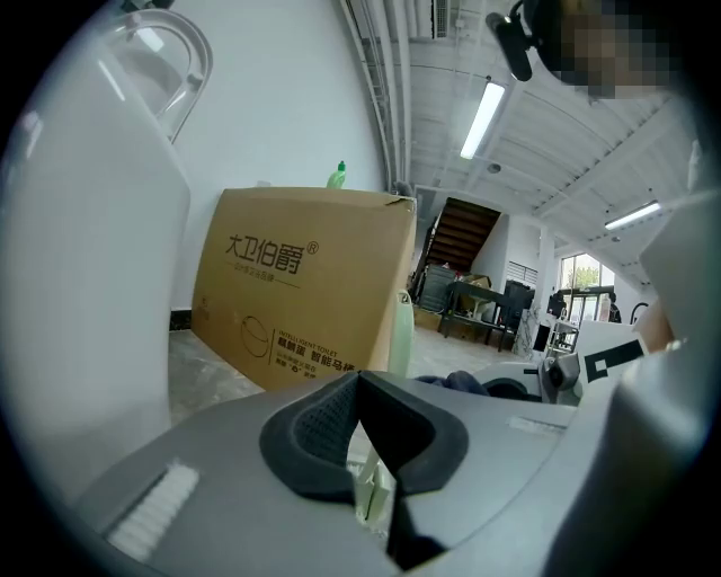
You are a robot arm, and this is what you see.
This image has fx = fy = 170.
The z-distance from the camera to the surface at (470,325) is 2.464 meters.
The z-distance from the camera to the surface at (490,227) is 3.142 meters.
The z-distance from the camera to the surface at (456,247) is 3.917 meters.
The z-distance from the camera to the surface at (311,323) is 0.426 meters.
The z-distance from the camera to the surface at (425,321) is 2.740 meters.
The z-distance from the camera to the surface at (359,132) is 1.488 meters.
